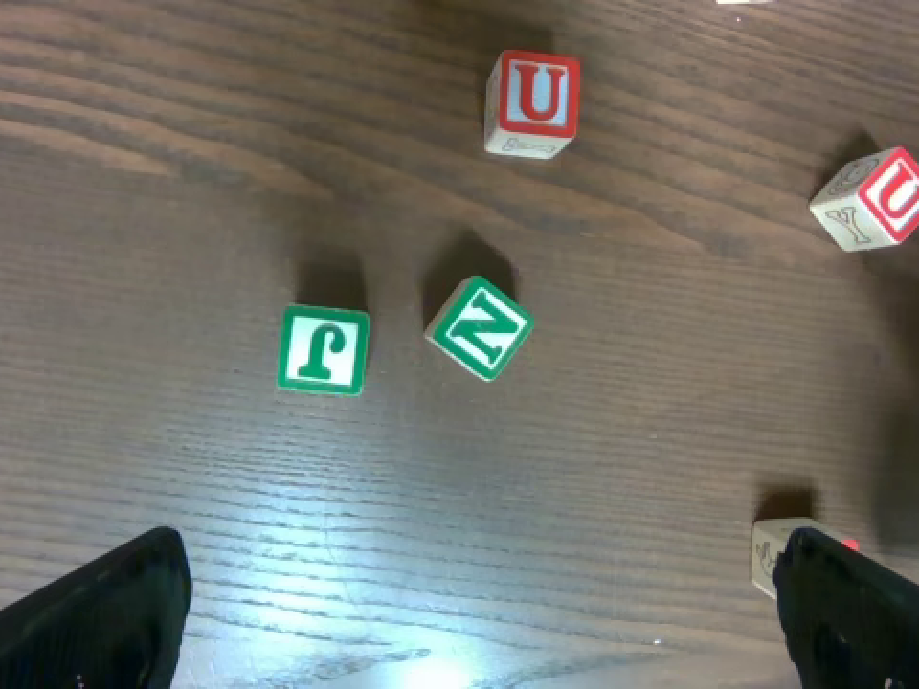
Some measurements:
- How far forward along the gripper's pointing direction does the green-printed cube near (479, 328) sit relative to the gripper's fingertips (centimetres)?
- 13.8 cm or so.
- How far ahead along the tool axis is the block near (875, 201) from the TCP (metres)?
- Roughly 0.184 m.
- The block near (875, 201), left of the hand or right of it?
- Right, I think.
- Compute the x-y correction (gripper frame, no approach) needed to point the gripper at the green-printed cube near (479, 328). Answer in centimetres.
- Move 0.1 cm to the right and 2.3 cm down.
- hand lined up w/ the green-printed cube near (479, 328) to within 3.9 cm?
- yes
